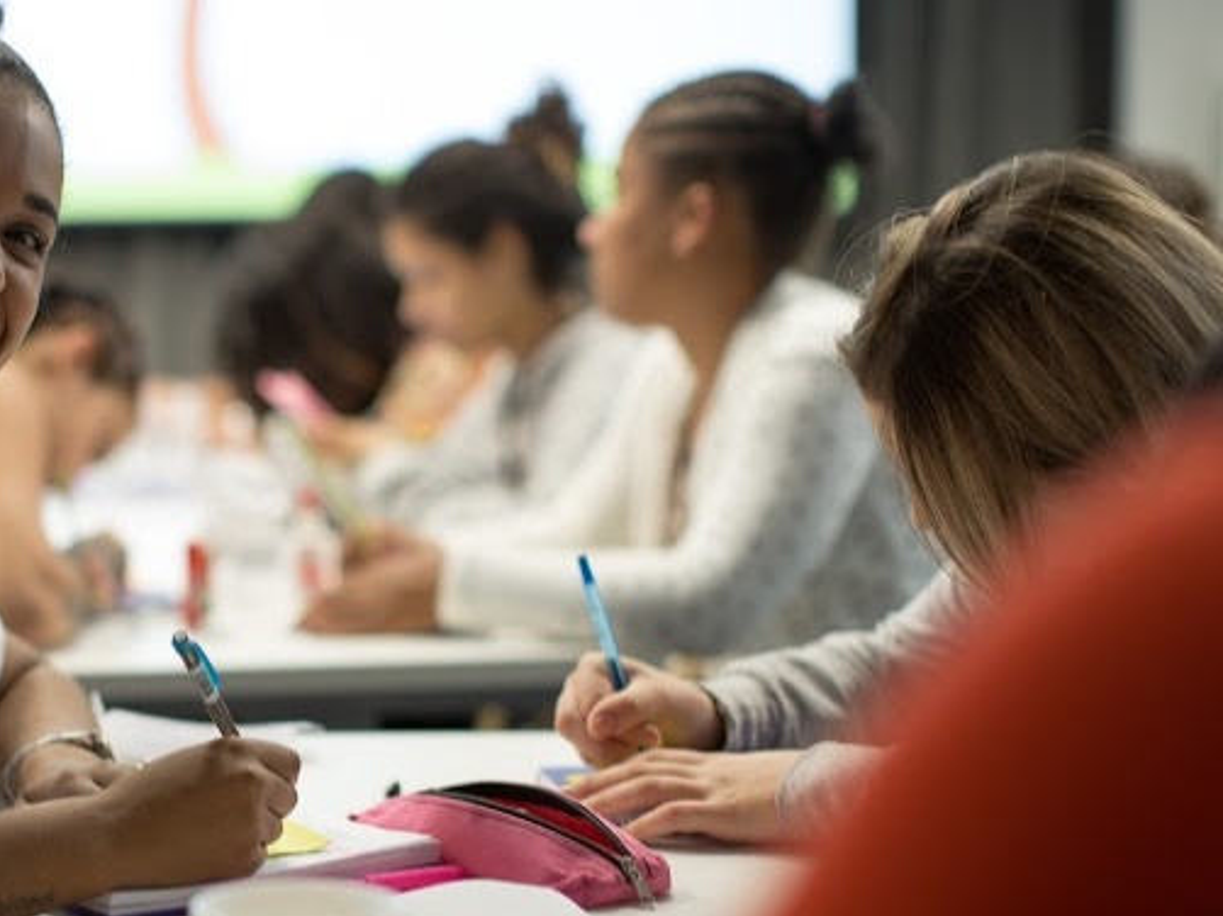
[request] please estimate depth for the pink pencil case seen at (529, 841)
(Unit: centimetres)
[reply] approximately 155 centimetres
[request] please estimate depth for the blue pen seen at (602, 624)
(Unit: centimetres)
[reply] approximately 187 centimetres
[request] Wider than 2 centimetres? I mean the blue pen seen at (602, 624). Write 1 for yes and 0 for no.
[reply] 0
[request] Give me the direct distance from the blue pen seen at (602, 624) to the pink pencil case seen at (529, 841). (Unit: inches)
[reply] approximately 14 inches
